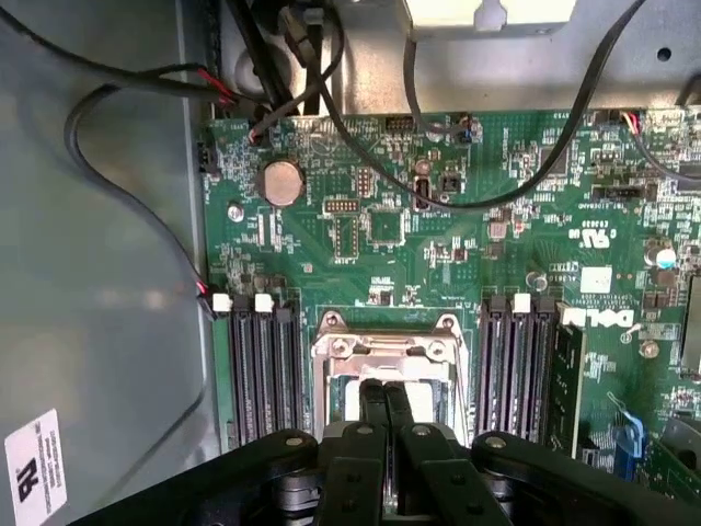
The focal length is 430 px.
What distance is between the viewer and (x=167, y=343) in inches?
7.30

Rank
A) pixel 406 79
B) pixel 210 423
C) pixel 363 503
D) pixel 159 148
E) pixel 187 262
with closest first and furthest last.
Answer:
pixel 363 503, pixel 406 79, pixel 159 148, pixel 187 262, pixel 210 423

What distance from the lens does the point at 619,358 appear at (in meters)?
0.203

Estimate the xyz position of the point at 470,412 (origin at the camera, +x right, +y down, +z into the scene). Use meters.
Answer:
(0.060, 0.072, 0.214)

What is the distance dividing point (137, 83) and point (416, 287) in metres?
0.140

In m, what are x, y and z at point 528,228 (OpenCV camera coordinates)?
(0.082, -0.018, 0.197)

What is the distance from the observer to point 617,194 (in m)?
0.185

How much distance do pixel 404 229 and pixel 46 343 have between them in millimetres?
144

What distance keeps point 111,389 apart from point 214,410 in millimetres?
89

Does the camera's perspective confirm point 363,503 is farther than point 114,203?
No

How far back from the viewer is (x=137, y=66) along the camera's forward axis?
0.160m

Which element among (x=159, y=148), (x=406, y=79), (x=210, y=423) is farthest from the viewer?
(x=210, y=423)

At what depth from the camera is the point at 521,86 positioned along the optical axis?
201 mm

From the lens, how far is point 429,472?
0.085 m

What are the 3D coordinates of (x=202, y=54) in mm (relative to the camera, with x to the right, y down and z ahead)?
(-71, -103, 206)

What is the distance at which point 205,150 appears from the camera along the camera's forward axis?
0.199 m

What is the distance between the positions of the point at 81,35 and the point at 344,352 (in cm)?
15.9

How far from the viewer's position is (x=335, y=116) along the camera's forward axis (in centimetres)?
16.4

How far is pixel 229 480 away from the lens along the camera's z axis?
3.34 inches

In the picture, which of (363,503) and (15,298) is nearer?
(363,503)

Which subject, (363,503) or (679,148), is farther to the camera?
(679,148)

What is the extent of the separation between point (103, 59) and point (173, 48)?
0.051 m

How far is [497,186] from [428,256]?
4.4 cm
